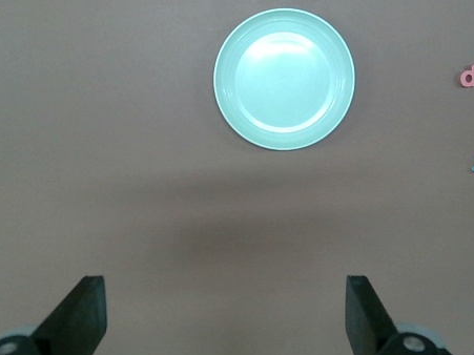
will need to grip the green plate, how wide is it
In m, please. No need to be exact. Tell me briefly.
0.20 meters, roughly.
Tell me the distance between the camera and the green plate. In m, please. No need to be exact. Tell me briefly.
About 0.59 meters from the camera.
